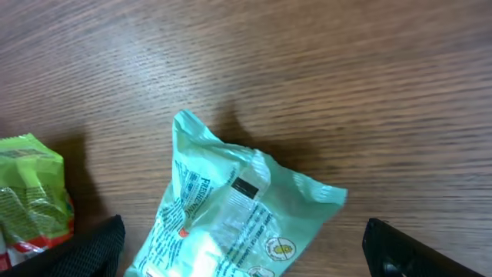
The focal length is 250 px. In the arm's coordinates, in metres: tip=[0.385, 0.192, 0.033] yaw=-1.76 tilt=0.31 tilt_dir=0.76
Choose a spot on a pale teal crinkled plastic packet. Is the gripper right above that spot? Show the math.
Pale teal crinkled plastic packet: pixel (230, 215)
Where the gripper would land: (244, 225)
Gap right in the image ≈ -0.007 m
Gap up in the image ≈ 0.003 m
Image right, in the arm's axes = (cos(yaw), sin(yaw)) = (cos(-1.76), sin(-1.76)) = (-0.188, -0.982)
Image up, in the arm's axes = (-sin(yaw), cos(yaw)) = (0.982, -0.188)
Move = gap right · image right + gap up · image up = -0.007 · (-0.188, -0.982) + 0.003 · (0.982, -0.188) = (0.004, 0.006) m
Target = tip + move = (0.385, 0.192) + (0.004, 0.006) = (0.389, 0.198) m
Distance to move = √(0.004² + 0.006²) = 0.007 m
Lined up (within 0.02 m)? 0.007 < 0.02, so yes
